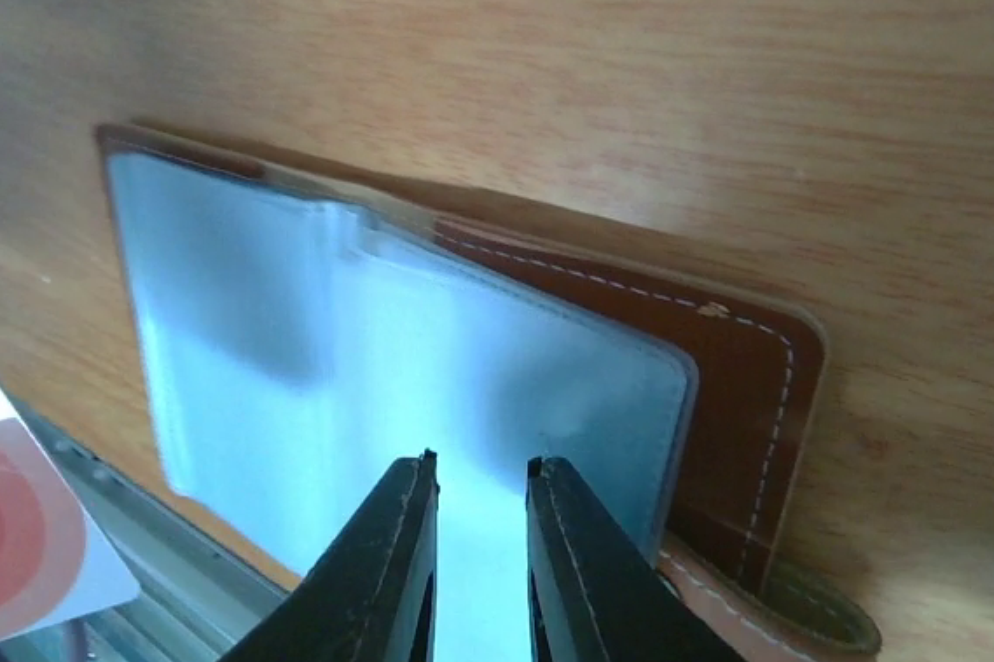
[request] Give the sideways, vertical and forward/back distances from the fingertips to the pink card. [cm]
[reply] left by 7.2 cm; down by 1.7 cm; forward by 0.2 cm
